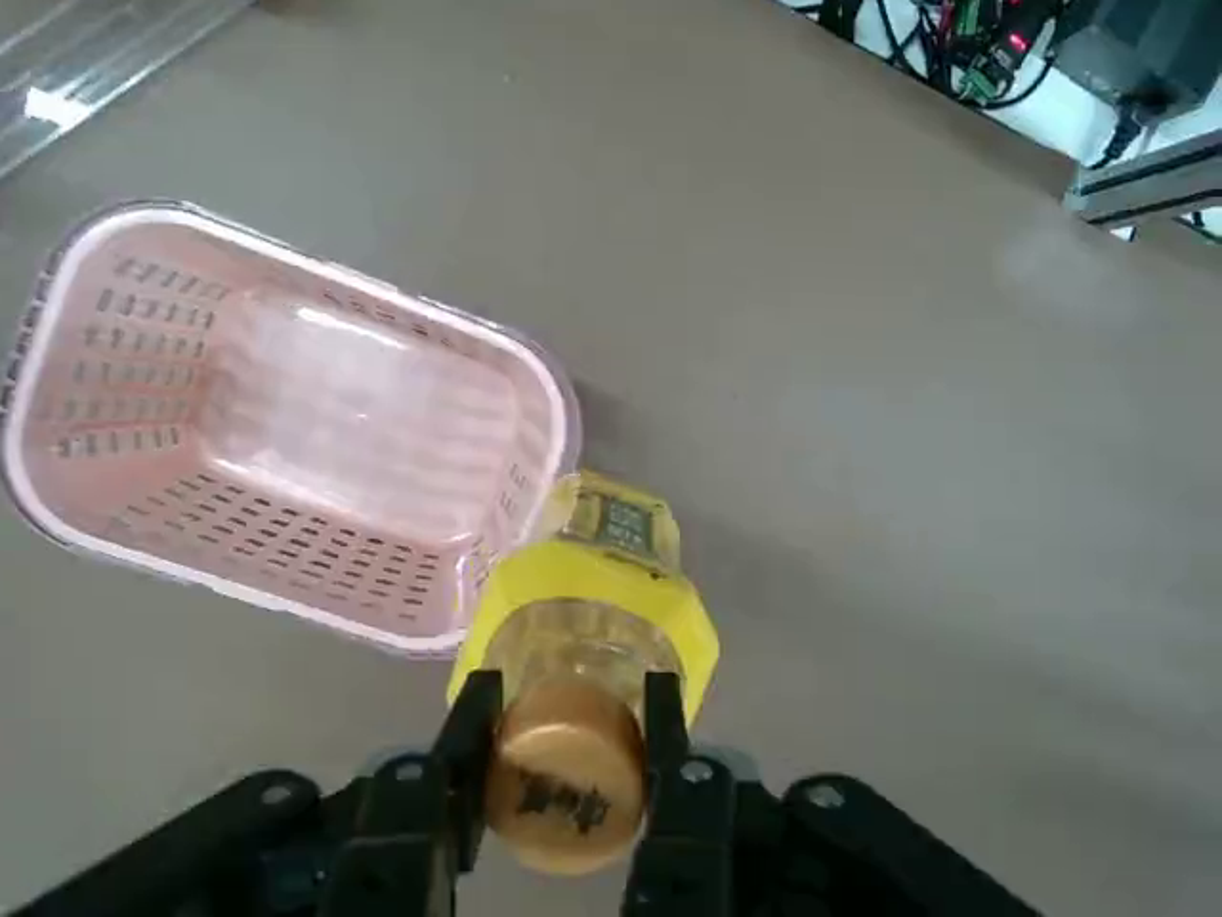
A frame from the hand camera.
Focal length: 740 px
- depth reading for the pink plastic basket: 54.3 centimetres.
